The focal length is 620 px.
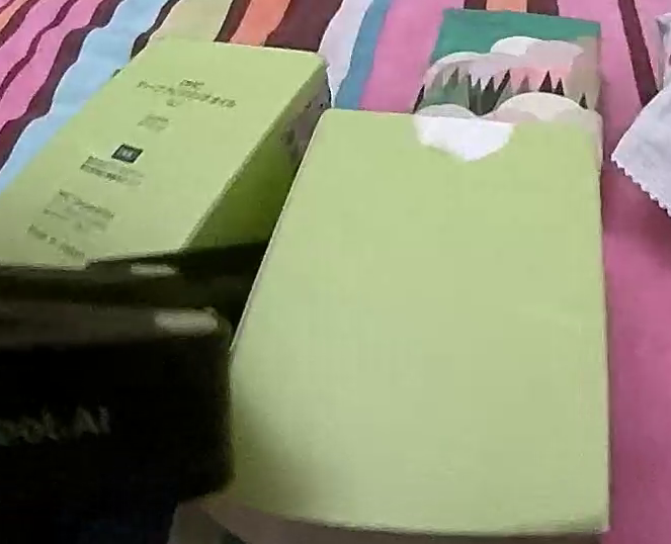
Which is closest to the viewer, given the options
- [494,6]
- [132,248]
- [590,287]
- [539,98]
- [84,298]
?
[84,298]

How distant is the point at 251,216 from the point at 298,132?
2.3 cm

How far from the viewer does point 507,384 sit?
0.083 m

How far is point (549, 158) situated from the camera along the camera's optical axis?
0.352ft

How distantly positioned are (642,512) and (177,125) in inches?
4.97

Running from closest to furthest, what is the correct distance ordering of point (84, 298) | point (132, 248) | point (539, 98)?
1. point (84, 298)
2. point (132, 248)
3. point (539, 98)

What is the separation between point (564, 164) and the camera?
0.106 metres

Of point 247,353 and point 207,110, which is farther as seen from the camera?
point 207,110

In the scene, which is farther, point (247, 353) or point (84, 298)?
point (247, 353)

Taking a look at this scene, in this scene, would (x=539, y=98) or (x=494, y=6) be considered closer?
(x=539, y=98)

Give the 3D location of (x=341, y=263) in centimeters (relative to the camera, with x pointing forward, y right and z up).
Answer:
(10.1, 0.1, 0.1)

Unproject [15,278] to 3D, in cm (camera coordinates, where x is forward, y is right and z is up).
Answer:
(6.3, -3.6, -0.2)

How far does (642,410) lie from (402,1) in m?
0.184

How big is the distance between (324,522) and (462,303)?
39 millimetres

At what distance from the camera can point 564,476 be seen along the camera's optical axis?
74mm

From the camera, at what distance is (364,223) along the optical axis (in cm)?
10.5

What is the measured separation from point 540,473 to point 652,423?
61 mm

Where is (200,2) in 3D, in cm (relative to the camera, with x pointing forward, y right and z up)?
(25.9, -6.5, 11.8)

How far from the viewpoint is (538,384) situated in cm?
8.2

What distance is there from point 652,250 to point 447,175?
72 mm

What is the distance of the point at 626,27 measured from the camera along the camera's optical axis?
20.5 cm

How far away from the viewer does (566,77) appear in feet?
0.519

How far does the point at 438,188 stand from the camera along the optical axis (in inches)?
4.23
